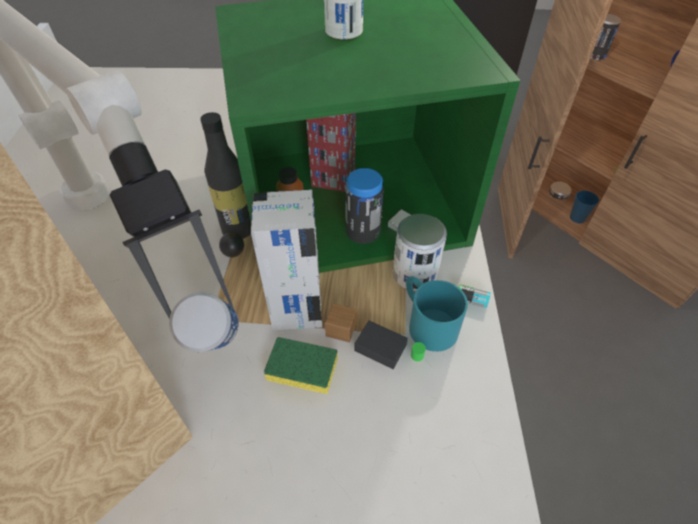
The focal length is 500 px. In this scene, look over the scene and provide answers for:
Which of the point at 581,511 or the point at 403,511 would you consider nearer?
the point at 403,511

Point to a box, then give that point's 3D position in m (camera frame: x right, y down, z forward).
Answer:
[288, 258], at (-0.077, -0.005, 0.632)

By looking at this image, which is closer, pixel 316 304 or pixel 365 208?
pixel 316 304

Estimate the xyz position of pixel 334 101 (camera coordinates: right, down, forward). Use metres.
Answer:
(-0.017, -0.194, 0.599)

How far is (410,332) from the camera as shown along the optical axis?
0.75m

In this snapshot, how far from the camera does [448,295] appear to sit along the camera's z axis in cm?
74.3

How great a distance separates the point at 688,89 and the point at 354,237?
115.7 cm

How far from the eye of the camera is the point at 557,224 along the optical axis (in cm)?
199.9

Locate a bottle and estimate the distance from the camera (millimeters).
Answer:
(224, 179), 774 millimeters

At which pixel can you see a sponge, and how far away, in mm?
(301, 365), 693 mm

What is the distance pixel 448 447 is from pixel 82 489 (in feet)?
1.41

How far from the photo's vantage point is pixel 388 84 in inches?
24.56

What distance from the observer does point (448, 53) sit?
67.3cm

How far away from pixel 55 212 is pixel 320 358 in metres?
0.60

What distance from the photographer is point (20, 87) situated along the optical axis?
0.78m

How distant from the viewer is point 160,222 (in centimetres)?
59.7

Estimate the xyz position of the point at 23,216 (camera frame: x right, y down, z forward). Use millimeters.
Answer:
(-215, -30, 327)

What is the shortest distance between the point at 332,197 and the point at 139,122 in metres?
0.51

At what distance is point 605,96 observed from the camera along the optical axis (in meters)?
1.86
